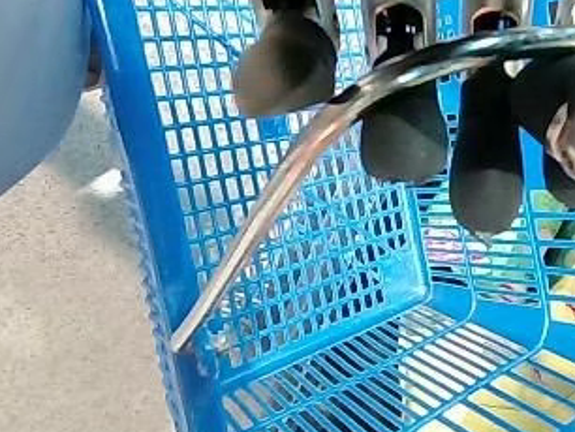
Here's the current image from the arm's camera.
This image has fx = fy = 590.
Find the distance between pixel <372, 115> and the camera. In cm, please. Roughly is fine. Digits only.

11

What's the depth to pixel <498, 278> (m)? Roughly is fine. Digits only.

0.43

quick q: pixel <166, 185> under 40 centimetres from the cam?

yes

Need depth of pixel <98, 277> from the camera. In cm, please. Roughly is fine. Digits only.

78

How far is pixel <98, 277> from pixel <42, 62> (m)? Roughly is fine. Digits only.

0.65

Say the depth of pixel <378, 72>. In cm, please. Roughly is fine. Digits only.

11

